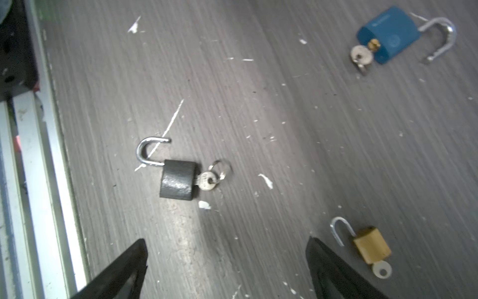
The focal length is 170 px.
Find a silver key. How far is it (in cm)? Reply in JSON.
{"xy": [206, 180], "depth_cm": 15.1}
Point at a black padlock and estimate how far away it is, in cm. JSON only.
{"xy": [178, 170], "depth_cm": 14.6}
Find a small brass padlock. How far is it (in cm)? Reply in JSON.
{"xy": [369, 241], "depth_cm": 13.2}
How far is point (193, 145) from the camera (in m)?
0.16
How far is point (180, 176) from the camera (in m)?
0.14
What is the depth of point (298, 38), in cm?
16.9
